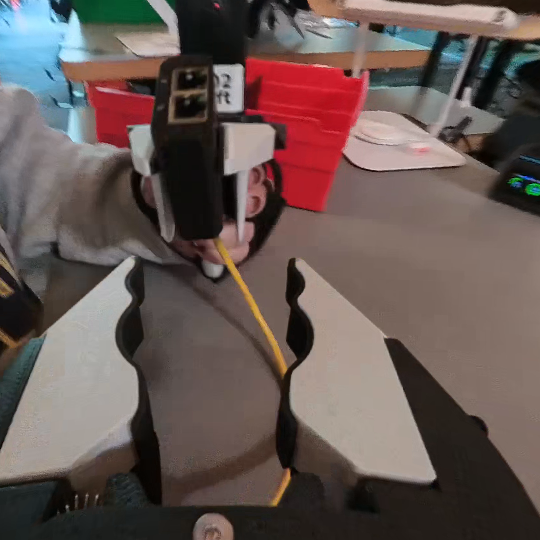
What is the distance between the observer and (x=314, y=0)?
0.55 m

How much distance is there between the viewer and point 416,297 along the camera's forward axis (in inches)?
12.98

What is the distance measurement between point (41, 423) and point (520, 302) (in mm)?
378

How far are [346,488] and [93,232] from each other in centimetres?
30.6

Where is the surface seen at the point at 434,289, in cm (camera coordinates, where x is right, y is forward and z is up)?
(14.2, 34.2, -2.0)

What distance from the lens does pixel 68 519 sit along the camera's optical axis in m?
0.05

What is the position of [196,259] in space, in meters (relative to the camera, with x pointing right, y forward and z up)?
(-0.068, 0.308, 0.008)

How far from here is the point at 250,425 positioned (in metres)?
0.22

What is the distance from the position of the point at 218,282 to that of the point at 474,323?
0.21 meters

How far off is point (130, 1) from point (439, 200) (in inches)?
36.31

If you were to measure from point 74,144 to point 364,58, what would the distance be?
2.203 feet

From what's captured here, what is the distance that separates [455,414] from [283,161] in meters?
0.34

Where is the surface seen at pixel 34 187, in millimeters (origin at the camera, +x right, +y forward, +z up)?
(-215, 296, 74)

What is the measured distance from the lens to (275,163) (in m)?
0.26

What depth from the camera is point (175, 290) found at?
0.30 m

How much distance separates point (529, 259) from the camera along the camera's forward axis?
0.39 metres

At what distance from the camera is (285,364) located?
0.844 ft

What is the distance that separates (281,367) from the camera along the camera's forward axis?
0.814ft
